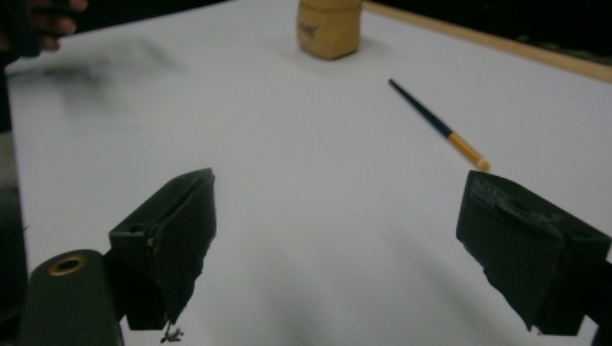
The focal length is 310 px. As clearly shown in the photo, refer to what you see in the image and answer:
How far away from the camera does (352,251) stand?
0.189 metres

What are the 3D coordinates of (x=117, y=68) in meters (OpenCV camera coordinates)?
(-0.240, -0.133, 0.398)

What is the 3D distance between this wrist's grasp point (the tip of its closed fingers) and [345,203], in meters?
0.107

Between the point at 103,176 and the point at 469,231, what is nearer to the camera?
the point at 469,231

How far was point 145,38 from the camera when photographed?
0.474 metres

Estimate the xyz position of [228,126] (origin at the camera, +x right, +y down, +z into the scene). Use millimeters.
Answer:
(-71, -43, 293)

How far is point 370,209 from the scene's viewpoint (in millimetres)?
212

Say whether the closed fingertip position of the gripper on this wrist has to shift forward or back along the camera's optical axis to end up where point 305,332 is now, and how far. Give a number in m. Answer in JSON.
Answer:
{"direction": "forward", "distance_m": 0.044}

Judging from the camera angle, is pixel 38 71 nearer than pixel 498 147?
No

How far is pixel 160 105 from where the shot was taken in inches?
12.83

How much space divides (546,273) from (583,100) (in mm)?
333

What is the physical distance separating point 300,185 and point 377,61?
22.5cm

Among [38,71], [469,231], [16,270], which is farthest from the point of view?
[38,71]

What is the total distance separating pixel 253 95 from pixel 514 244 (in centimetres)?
29.7

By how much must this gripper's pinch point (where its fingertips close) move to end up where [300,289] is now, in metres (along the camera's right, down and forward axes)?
(-0.011, 0.058, 0.061)

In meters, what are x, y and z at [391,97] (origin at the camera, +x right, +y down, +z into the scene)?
(0.087, -0.076, 0.317)

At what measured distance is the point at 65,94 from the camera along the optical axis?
0.353 meters

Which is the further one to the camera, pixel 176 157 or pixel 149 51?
pixel 149 51

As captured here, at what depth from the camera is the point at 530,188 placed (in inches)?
8.61

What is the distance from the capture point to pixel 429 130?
0.898 ft

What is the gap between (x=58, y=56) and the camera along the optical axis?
1.434ft

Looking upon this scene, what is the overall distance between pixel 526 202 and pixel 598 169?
228mm

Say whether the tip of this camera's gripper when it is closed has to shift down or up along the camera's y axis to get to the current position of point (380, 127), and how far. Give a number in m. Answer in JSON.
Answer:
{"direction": "up", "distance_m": 0.047}

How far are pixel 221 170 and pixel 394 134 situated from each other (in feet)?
0.487

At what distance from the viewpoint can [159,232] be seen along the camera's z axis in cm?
6.6

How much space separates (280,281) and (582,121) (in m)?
0.294

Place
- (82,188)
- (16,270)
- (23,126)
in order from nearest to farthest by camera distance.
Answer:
(16,270), (82,188), (23,126)
